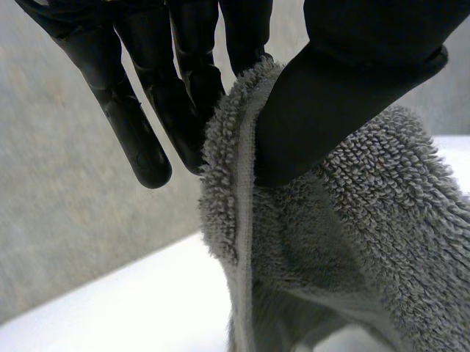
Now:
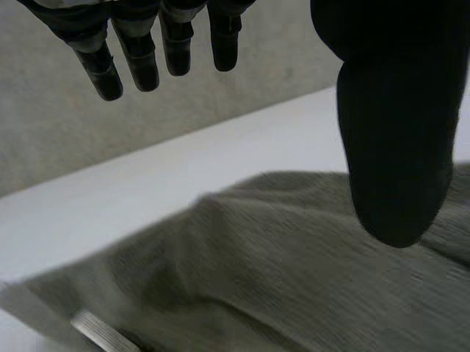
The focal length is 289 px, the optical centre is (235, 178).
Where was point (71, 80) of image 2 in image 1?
[79, 198]
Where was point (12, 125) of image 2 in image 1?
[21, 247]
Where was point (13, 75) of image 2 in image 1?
[25, 201]
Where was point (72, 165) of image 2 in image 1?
[78, 280]
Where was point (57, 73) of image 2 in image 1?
[66, 194]
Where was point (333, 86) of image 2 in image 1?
hidden
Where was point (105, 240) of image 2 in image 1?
out of view
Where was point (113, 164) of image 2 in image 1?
[119, 276]
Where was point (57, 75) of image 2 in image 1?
[66, 196]
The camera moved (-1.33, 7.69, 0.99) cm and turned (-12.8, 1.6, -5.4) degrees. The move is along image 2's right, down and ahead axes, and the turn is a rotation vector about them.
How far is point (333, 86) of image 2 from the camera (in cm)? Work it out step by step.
Same point in image 1: hidden, so can't triangulate
Depth: about 82.8 cm
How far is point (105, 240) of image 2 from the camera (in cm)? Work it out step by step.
Same point in image 1: out of view, so can't triangulate
Depth: about 37.2 cm
